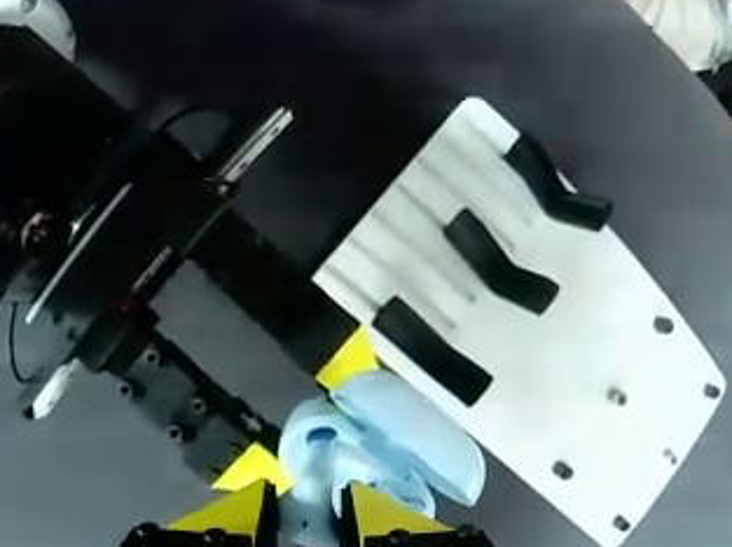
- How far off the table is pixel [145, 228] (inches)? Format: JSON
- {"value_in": 5.5}
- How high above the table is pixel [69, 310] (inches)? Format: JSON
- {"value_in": 5.6}
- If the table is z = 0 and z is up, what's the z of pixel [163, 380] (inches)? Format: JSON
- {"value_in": 5.3}
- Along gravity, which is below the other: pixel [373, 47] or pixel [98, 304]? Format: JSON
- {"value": "pixel [373, 47]"}
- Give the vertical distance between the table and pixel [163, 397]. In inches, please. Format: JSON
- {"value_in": 5.3}
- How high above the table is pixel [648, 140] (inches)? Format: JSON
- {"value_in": 0.0}
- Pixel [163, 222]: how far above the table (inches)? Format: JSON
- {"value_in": 5.5}
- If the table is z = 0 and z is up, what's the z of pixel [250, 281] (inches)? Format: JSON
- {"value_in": 5.4}
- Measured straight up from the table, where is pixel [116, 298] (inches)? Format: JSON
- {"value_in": 5.5}
